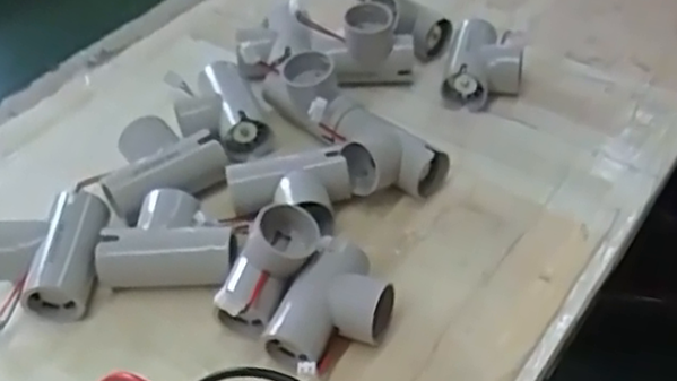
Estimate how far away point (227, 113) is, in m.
0.538
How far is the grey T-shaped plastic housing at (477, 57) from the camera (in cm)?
59.4
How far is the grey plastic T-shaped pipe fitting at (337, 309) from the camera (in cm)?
43.4
